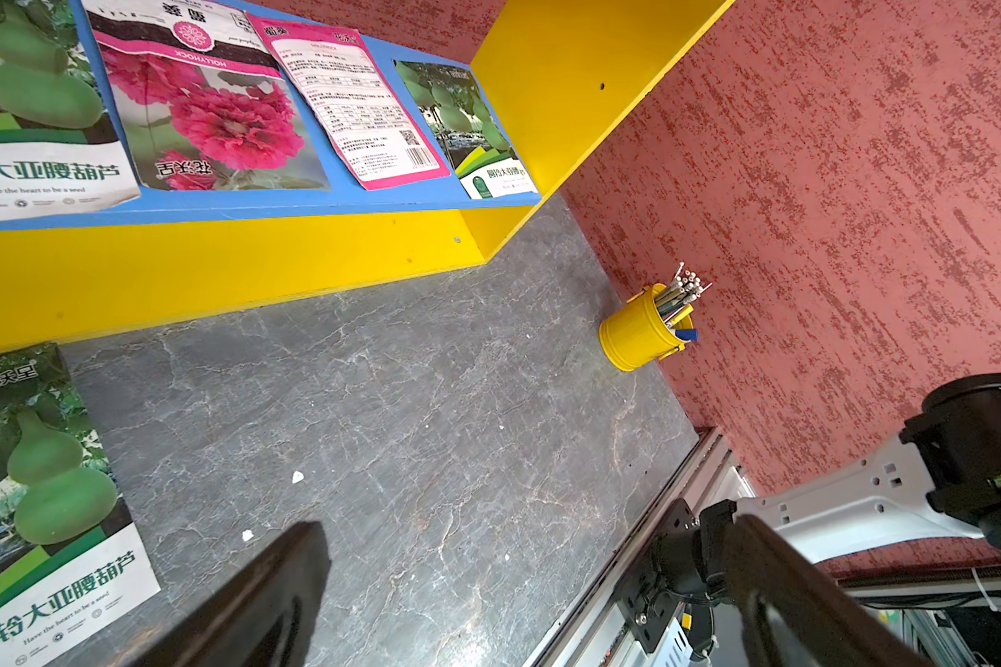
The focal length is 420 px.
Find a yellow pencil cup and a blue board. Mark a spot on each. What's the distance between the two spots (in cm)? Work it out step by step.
Yellow pencil cup: at (639, 339), depth: about 64.1 cm
Blue board: at (163, 207), depth: about 24.3 cm
Offset in the image plane: about 39.9 cm
Depth offset = 64.1 - 24.3 = 39.8 cm
Total distance = sqrt(offset in the image plane^2 + depth offset^2) = sqrt(39.9^2 + 39.8^2) = 56.4 cm
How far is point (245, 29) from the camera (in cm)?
33.8
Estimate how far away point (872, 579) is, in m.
0.665
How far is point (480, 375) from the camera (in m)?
0.512
